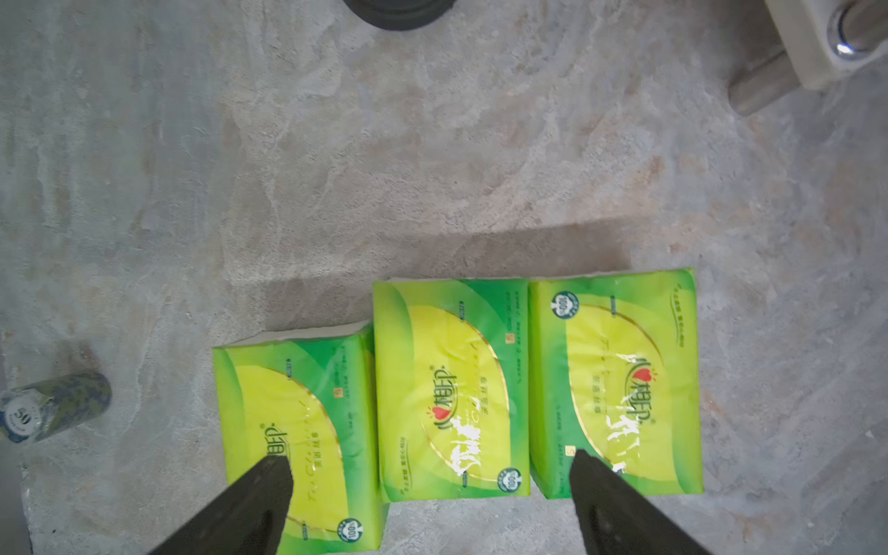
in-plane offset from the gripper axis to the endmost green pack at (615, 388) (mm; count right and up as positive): [108, -42]
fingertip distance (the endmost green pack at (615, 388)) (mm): 139
